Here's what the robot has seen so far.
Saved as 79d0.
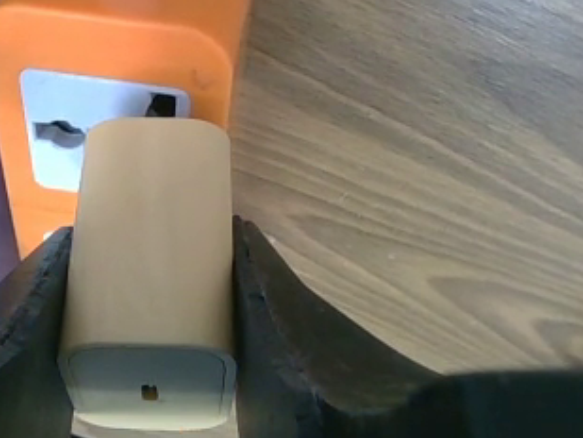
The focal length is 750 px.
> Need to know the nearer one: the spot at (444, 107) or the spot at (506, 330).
The spot at (444, 107) is nearer the lens.
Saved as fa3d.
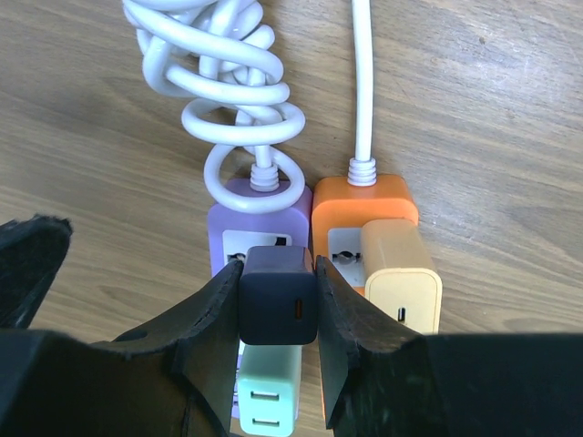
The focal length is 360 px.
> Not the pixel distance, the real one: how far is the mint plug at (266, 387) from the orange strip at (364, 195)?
I get 9.5 cm.
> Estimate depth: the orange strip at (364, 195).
16.5 cm from the camera.
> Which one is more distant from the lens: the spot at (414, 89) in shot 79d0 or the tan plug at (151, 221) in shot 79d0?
the spot at (414, 89) in shot 79d0
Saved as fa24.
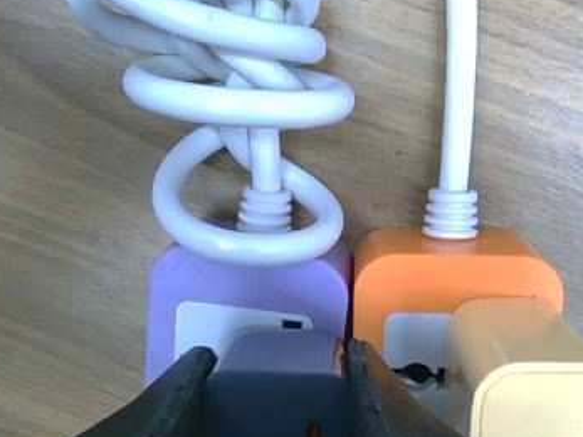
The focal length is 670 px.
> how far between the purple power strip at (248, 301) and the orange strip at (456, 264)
approx 4.8 cm
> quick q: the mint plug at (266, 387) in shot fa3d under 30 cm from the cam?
Yep.
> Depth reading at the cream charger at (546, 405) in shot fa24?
That's 11.0 cm.
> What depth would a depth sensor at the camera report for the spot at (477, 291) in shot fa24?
Approximately 14.9 cm.
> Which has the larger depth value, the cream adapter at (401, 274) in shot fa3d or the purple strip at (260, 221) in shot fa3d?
The purple strip is more distant.
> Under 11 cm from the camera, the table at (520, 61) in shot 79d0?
Nope.
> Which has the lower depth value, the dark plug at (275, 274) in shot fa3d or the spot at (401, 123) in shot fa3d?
The dark plug at (275, 274) in shot fa3d is nearer.
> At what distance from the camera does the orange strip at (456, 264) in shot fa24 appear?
I'd say 14.9 cm.
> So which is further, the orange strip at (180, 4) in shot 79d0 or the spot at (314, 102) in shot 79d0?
My answer is the spot at (314, 102) in shot 79d0.
